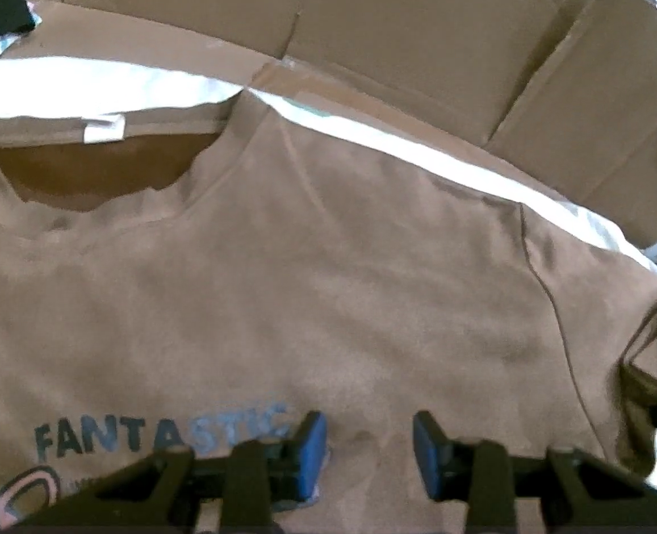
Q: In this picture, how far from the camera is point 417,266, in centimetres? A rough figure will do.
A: 23cm
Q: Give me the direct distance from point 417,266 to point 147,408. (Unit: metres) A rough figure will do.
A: 0.16m
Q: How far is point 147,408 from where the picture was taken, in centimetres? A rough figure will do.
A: 15cm
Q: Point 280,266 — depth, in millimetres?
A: 202mm
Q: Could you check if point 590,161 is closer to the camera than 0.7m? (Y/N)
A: Y
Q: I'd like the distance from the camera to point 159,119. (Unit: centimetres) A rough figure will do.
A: 23cm
